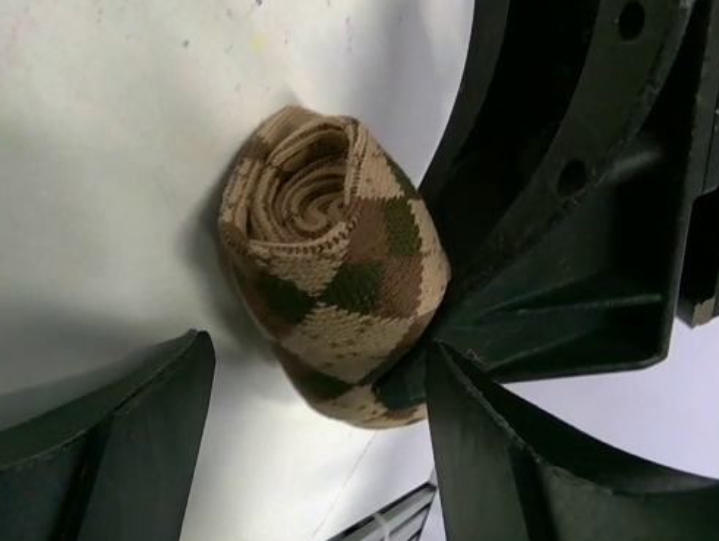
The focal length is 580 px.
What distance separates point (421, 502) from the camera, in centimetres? 53.2 cm
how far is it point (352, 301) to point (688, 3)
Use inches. 3.4 in
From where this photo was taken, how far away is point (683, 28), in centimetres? 11.0 cm
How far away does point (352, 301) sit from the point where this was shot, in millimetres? 128 mm
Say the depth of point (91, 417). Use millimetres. 87 mm
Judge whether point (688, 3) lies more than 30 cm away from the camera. No
